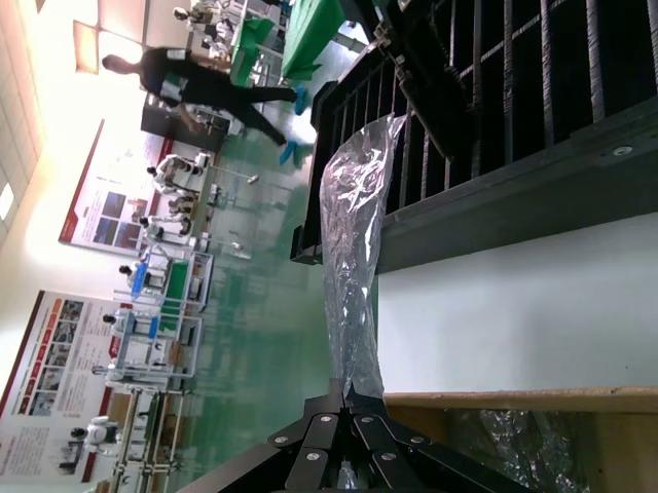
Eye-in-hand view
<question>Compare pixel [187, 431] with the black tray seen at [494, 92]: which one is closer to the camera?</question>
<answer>the black tray seen at [494, 92]</answer>
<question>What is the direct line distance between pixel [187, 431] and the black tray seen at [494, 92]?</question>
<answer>approx. 6.42 metres</answer>
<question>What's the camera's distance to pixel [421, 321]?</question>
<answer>approx. 0.60 metres</answer>
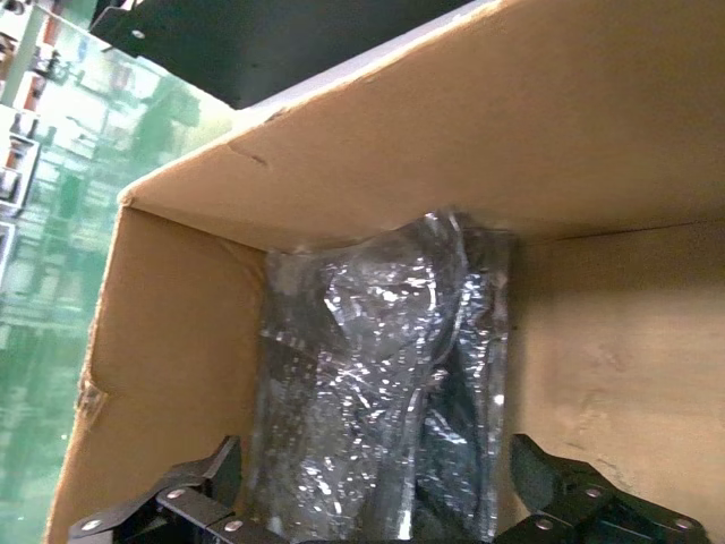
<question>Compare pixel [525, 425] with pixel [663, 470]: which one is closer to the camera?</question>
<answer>pixel [663, 470]</answer>
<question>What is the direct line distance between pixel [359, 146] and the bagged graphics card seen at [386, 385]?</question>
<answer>approx. 0.13 metres</answer>
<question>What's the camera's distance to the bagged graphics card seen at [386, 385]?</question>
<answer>approx. 0.23 metres</answer>
